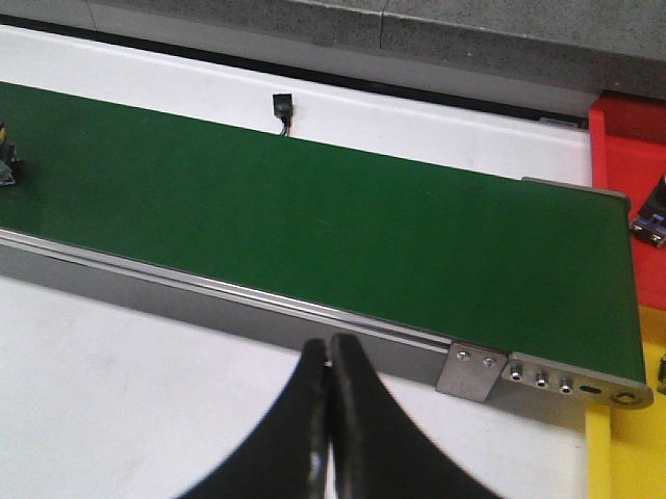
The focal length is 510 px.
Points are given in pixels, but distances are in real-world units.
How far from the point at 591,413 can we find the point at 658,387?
0.079 metres

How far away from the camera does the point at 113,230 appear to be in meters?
0.356

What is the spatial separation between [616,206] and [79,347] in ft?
1.320

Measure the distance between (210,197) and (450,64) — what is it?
292mm

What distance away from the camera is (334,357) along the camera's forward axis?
10.3cm

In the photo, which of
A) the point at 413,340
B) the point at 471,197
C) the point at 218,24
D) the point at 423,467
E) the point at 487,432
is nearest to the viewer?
the point at 423,467

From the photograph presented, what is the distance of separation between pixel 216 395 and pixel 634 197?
40.4cm

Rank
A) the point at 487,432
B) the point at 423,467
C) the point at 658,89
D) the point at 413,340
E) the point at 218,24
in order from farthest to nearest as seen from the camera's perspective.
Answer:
the point at 218,24 > the point at 658,89 > the point at 487,432 > the point at 413,340 > the point at 423,467

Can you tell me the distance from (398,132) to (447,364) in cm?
28.1

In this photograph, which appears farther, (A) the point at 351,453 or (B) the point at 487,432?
(B) the point at 487,432

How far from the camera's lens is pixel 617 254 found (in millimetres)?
346

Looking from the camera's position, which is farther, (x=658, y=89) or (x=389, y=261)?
(x=658, y=89)

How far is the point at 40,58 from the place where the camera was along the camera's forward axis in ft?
2.012

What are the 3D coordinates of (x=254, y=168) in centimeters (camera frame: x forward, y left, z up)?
(39.5, 5.8, 5.3)

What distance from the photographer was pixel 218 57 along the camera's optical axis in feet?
2.005

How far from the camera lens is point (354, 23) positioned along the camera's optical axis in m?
0.509

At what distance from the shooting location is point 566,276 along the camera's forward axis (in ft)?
1.095

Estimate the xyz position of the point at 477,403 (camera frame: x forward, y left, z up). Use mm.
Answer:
(350, -100, -113)

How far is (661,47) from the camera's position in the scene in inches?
18.26

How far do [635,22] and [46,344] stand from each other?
58.4cm

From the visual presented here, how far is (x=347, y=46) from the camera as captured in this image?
538 millimetres

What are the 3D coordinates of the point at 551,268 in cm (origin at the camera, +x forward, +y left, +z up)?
(33.7, -14.5, -2.1)

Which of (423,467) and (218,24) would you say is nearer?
(423,467)
